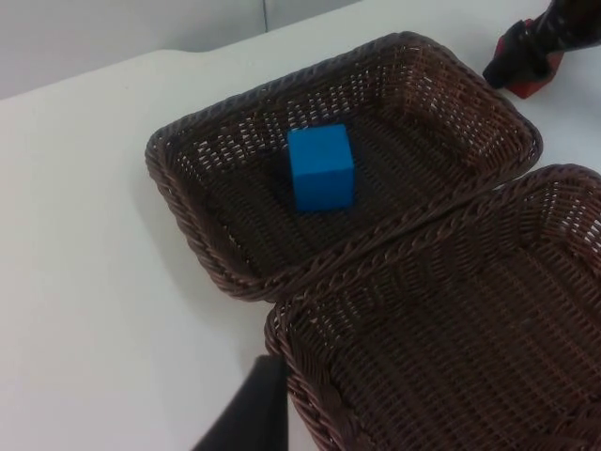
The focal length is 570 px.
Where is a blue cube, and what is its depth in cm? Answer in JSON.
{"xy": [322, 164], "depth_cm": 46.1}
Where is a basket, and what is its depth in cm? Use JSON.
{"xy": [437, 140], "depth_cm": 54.5}
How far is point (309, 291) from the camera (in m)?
0.405
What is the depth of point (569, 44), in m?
0.493
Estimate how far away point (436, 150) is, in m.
0.539
